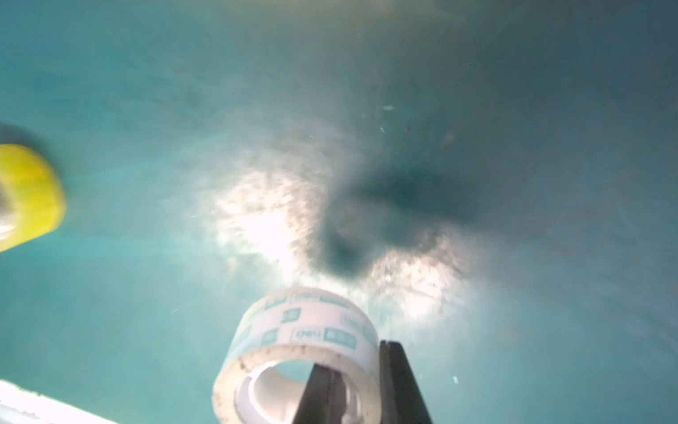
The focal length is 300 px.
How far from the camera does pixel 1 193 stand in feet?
0.428

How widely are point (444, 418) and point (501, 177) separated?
11.5 cm

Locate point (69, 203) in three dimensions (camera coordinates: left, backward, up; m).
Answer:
(0.130, -0.147, 0.004)

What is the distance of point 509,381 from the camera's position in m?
0.140

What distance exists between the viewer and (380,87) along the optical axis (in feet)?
0.369

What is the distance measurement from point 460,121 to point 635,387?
0.447 feet

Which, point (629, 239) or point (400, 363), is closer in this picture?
point (400, 363)

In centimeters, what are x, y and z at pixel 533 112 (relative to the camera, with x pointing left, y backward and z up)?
(-7.1, -10.7, 3.4)

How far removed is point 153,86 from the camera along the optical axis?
124 mm

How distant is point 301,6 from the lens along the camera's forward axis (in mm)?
108

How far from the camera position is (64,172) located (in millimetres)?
142

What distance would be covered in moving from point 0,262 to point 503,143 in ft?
0.835

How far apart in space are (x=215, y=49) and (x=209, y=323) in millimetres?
120

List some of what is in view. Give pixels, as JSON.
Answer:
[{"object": "transparent tape roll", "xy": [297, 372]}]

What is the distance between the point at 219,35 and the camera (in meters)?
0.114

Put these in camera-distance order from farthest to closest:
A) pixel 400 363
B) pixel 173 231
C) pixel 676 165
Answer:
1. pixel 173 231
2. pixel 676 165
3. pixel 400 363

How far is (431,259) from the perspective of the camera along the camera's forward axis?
0.129m
